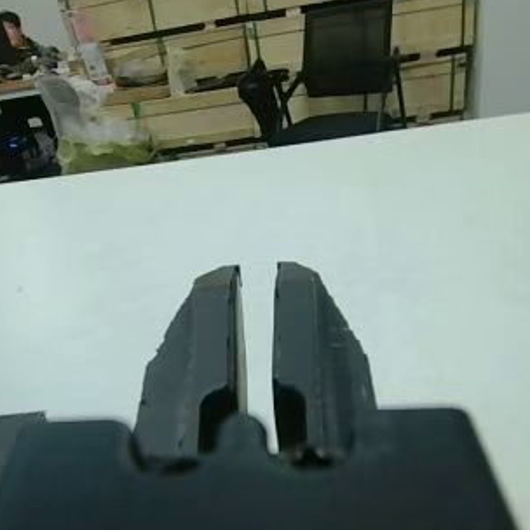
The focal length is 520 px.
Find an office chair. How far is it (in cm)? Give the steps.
Location: (330, 68)
Opposite edges: (238, 84), (397, 63)
Apparent span = sqrt((397 - 238)^2 + (84 - 63)^2) = 160 px
Actual span: about 67.4 cm
Depth = focal length * actual span / apparent span = 520 * 67.4 / 160 = 219.1 cm
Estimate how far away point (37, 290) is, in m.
0.398
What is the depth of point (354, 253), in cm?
36.9
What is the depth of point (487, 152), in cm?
51.6
